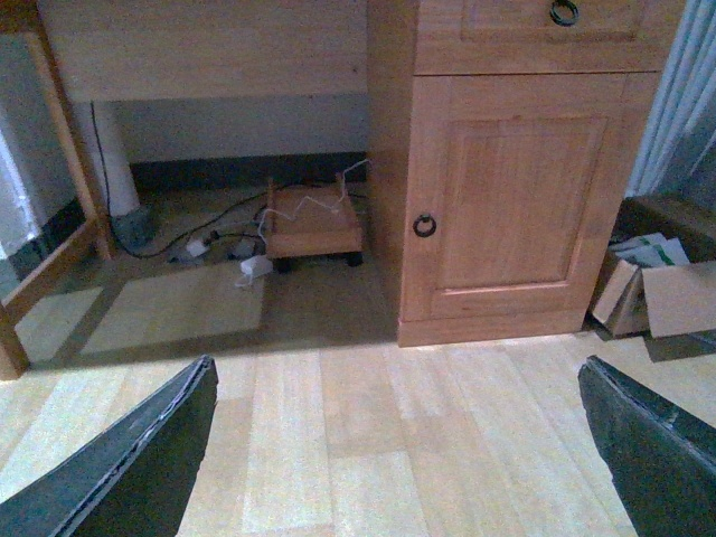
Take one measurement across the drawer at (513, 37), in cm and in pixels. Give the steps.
Actual span: about 40.3 cm
Edge pixels: (417, 37), (672, 37)
Span in pixels = 672 - 417 = 255 px
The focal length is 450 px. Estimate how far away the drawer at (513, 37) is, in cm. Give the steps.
Depth = focal length * actual span / span in pixels = 450 * 40.3 / 255 = 71.1 cm
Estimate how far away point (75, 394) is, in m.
0.834
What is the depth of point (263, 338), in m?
0.968
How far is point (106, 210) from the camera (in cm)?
128.5
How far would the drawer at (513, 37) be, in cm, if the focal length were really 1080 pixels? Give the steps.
Depth = focal length * actual span / span in pixels = 1080 * 40.3 / 255 = 170.7 cm
